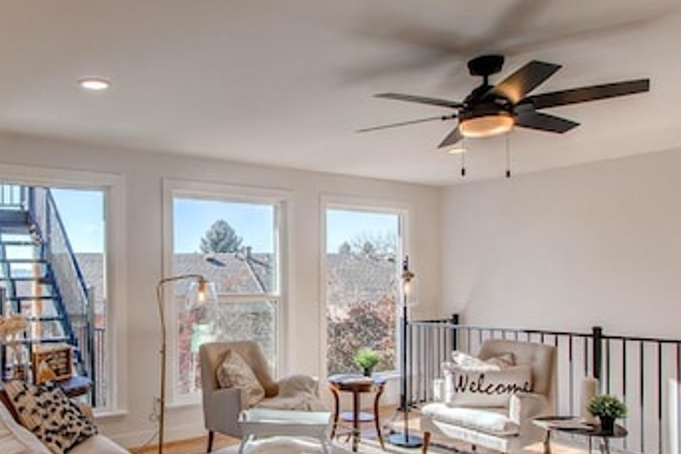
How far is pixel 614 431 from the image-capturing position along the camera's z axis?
3.97 metres

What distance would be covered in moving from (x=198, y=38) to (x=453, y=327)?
4.54m

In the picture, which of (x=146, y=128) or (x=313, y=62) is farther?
(x=146, y=128)

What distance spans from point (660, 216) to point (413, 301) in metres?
2.41

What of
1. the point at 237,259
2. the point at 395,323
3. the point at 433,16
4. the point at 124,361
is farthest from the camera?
the point at 395,323

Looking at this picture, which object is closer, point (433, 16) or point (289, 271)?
point (433, 16)

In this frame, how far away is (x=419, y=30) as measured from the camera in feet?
9.43

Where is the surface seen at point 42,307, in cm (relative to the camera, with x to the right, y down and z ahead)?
(-250, 67, 476)

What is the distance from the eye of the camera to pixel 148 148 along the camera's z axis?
480cm

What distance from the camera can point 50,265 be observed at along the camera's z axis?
16.3 feet

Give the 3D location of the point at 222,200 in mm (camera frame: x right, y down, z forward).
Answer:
(-1087, -238, 5483)

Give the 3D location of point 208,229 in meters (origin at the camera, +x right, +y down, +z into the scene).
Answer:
(-1.20, 0.03, 5.37)

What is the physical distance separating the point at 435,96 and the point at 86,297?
304cm

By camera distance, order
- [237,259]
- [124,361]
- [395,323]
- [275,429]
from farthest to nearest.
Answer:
1. [395,323]
2. [237,259]
3. [124,361]
4. [275,429]

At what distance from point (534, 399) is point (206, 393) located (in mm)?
2333

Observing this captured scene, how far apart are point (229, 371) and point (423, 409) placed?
4.77 feet

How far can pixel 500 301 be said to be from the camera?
679 cm

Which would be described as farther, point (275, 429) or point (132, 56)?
point (275, 429)

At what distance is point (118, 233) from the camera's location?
4.68 m

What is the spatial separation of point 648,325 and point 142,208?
14.6 feet

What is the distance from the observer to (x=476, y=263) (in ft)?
23.1

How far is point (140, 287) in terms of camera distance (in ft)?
15.7

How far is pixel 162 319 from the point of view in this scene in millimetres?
4515
